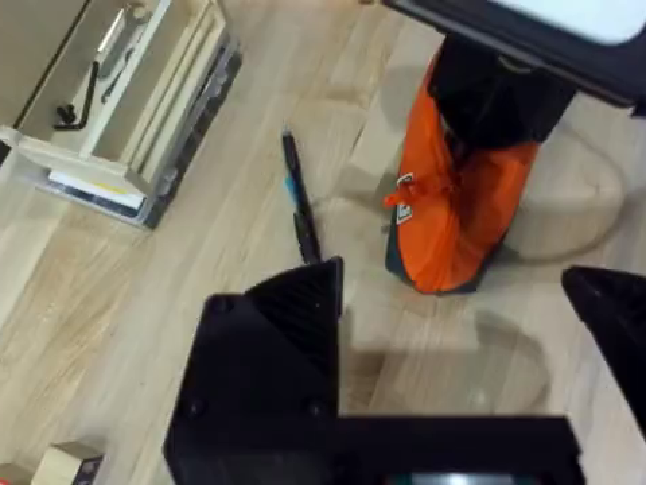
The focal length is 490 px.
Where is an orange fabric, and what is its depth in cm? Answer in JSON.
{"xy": [462, 202], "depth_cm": 33.3}
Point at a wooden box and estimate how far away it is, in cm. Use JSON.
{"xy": [7, 51], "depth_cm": 36.9}
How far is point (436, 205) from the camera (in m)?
0.325
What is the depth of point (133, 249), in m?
0.431
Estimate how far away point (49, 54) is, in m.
0.398
